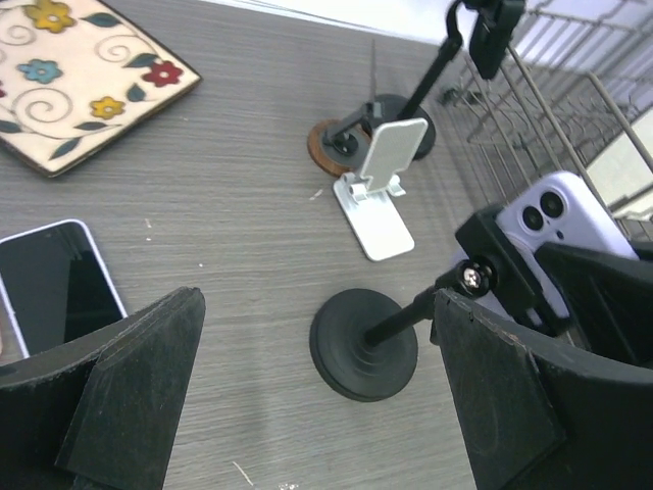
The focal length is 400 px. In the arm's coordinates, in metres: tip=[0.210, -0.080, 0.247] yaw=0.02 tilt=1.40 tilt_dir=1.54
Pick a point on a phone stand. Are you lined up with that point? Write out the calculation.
Phone stand: at (364, 352)
Going straight down, the gripper lands at: (240, 396)
Gap right in the image ≈ 0.112 m
Gap up in the image ≈ 0.043 m
Image right, in the arm's axes = (cos(yaw), sin(yaw)) = (cos(0.02), sin(0.02)) = (1.000, 0.020)
Image up, in the arm's axes = (-sin(yaw), cos(yaw)) = (-0.020, 1.000)
Move = gap right · image right + gap up · image up = 0.112 · (1.000, 0.020) + 0.043 · (-0.020, 1.000) = (0.111, 0.045) m
Target = tip + move = (0.210, -0.080) + (0.111, 0.045) = (0.321, -0.035) m
Length of the move = √(0.111² + 0.045²) = 0.120 m
Lined up (within 0.02 m)? 0.120 ≥ 0.02, so no
